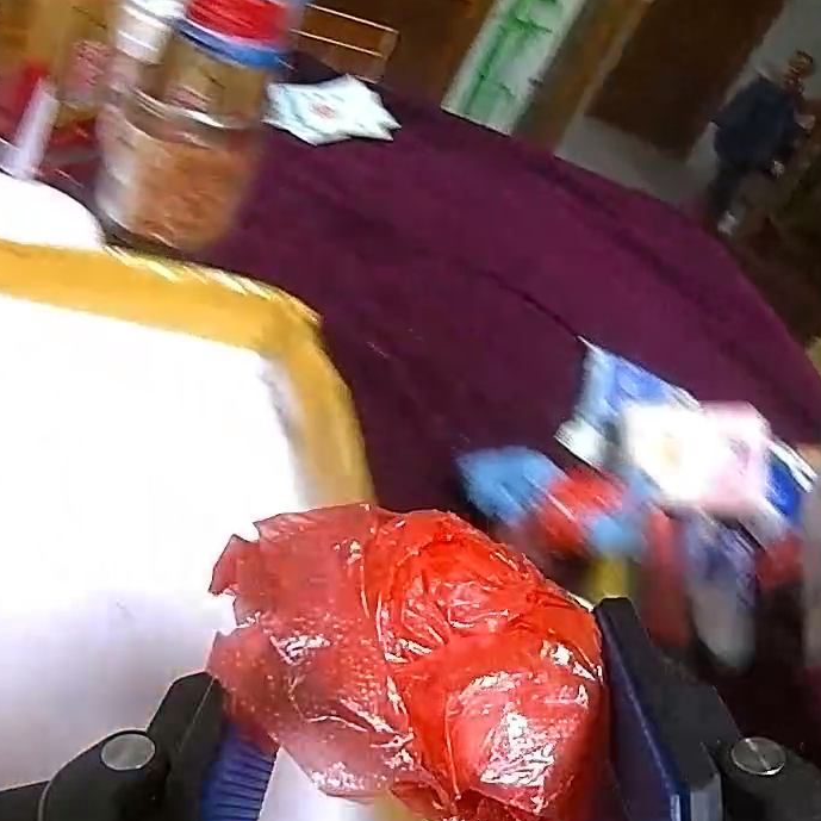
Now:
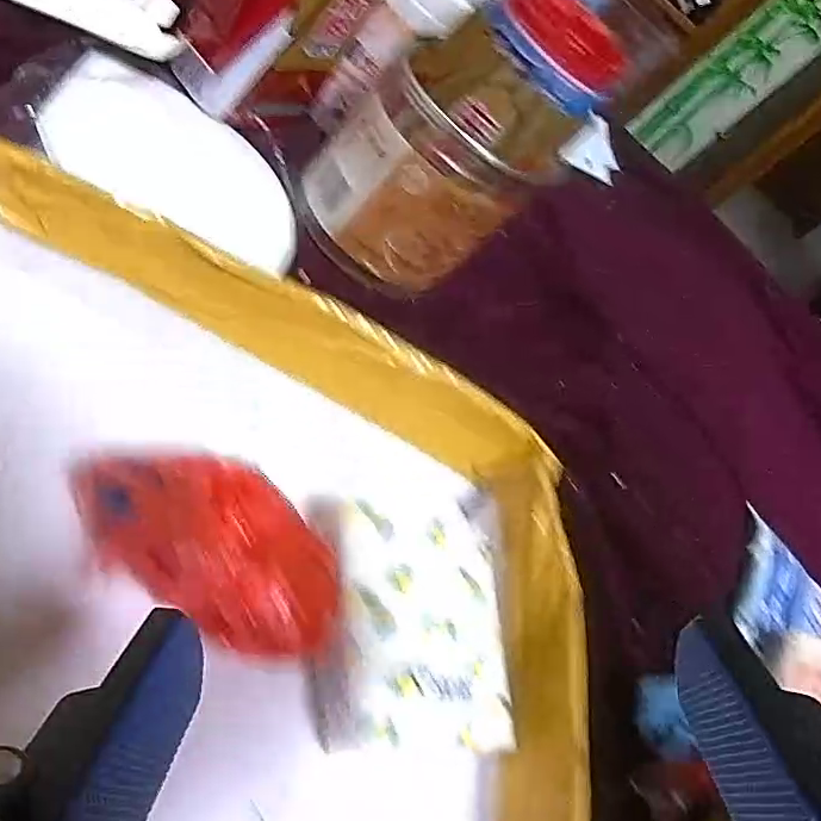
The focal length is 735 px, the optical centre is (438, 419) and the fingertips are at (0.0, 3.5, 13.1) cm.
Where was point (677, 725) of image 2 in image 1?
[513, 490]
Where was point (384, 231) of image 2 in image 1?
[157, 206]
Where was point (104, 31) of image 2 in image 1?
out of view
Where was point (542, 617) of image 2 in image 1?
[320, 422]
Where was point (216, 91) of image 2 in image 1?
[18, 158]
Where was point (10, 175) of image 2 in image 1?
out of view
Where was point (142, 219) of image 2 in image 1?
out of view
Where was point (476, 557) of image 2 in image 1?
[275, 405]
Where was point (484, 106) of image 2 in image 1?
[189, 87]
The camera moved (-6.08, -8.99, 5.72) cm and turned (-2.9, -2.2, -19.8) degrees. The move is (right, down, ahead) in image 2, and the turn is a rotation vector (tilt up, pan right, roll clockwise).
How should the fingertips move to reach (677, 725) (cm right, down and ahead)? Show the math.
Match in image 1: (513, 490)
Lens distortion: too large to triangulate
Depth: about 25.0 cm
Right of the camera: about 9.0 cm
Down from the camera: about 11.5 cm
From the fingertips = (right, down, depth) - fingertips = (9.0, 11.5, 25.0) - (0.0, 3.5, 13.1) = (9.0, 8.0, 11.9) cm
If I closed now, would that point be between the fingertips? no
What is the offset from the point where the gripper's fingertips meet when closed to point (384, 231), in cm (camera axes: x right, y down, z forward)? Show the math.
Match in image 1: (157, 206)
Lens distortion: too large to triangulate
Depth: about 28.1 cm
Right of the camera: about -2.1 cm
Down from the camera: about -7.4 cm
From the fingertips = (right, down, depth) - fingertips = (-2.1, -7.4, 28.1) - (0.0, 3.5, 13.1) = (-2.1, -10.9, 15.0) cm
If I closed now, would that point be between the fingertips? no
